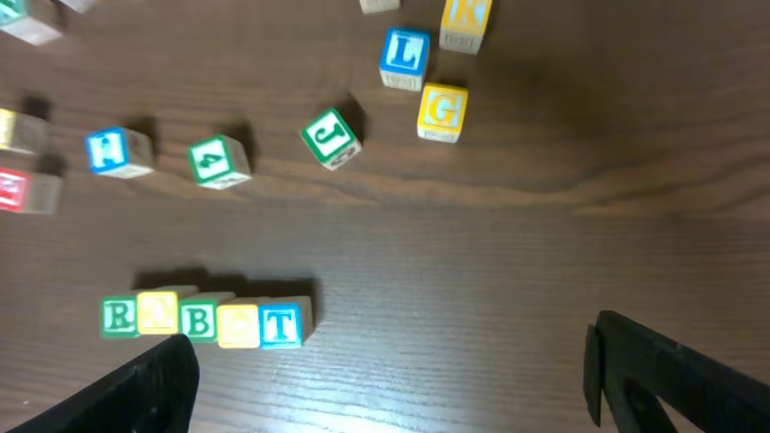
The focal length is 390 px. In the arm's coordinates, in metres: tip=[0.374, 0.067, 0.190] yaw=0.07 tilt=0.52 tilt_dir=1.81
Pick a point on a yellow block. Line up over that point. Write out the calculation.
Yellow block: at (445, 98)
Spot straight below the gripper: (407, 283)
Offset right in the picture ≈ 0.027 m
Offset up in the picture ≈ 0.127 m
Picture right, in the arm's axes = (cos(yaw), sin(yaw)) = (cos(0.07), sin(0.07)) = (0.998, 0.070)
Picture up, in the arm's axes = (-sin(yaw), cos(yaw)) = (-0.070, 0.998)
Move = offset right * picture right + offset up * picture up = 0.027 * (0.998, 0.070) + 0.127 * (-0.070, 0.998) = (0.018, 0.129) m
Target = tip + move = (0.374, 0.067) + (0.018, 0.129) = (0.392, 0.196) m
Distance to move = sqrt(0.018^2 + 0.129^2) = 0.130 m
Lined up before the move (within 0.02 m)? 0.130 >= 0.02, so no
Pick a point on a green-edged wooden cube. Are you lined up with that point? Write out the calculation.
Green-edged wooden cube: at (330, 138)
Spot straight below the gripper: (407, 283)
Offset right in the picture ≈ -0.052 m
Offset up in the picture ≈ 0.101 m
Picture right, in the arm's axes = (cos(yaw), sin(yaw)) = (cos(0.07), sin(0.07)) = (0.998, 0.070)
Picture up, in the arm's axes = (-sin(yaw), cos(yaw)) = (-0.070, 0.998)
Move = offset right * picture right + offset up * picture up = -0.052 * (0.998, 0.070) + 0.101 * (-0.070, 0.998) = (-0.059, 0.097) m
Target = tip + move = (0.374, 0.067) + (-0.059, 0.097) = (0.315, 0.164) m
Distance to move = sqrt((-0.059)^2 + 0.097^2) = 0.114 m
Lined up (within 0.02 m)? 0.114 >= 0.02, so no
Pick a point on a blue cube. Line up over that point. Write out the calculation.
Blue cube: at (407, 42)
Spot straight below the gripper: (407, 283)
Offset right in the picture ≈ 0.002 m
Offset up in the picture ≈ 0.167 m
Picture right, in the arm's axes = (cos(yaw), sin(yaw)) = (cos(0.07), sin(0.07)) = (0.998, 0.070)
Picture up, in the arm's axes = (-sin(yaw), cos(yaw)) = (-0.070, 0.998)
Move = offset right * picture right + offset up * picture up = 0.002 * (0.998, 0.070) + 0.167 * (-0.070, 0.998) = (-0.010, 0.167) m
Target = tip + move = (0.374, 0.067) + (-0.010, 0.167) = (0.364, 0.234) m
Distance to move = sqrt((-0.010)^2 + 0.167^2) = 0.167 m
Lined up before the move (within 0.02 m)? 0.167 >= 0.02, so no
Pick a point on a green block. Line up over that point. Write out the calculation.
Green block: at (118, 326)
Spot straight below the gripper: (407, 283)
Offset right in the picture ≈ -0.208 m
Offset up in the picture ≈ -0.033 m
Picture right, in the arm's axes = (cos(yaw), sin(yaw)) = (cos(0.07), sin(0.07)) = (0.998, 0.070)
Picture up, in the arm's axes = (-sin(yaw), cos(yaw)) = (-0.070, 0.998)
Move = offset right * picture right + offset up * picture up = -0.208 * (0.998, 0.070) + (-0.033) * (-0.070, 0.998) = (-0.205, -0.047) m
Target = tip + move = (0.374, 0.067) + (-0.205, -0.047) = (0.169, 0.020) m
Distance to move = sqrt((-0.205)^2 + (-0.047)^2) = 0.210 m
Lined up before the move (within 0.02 m)? 0.210 >= 0.02, so no
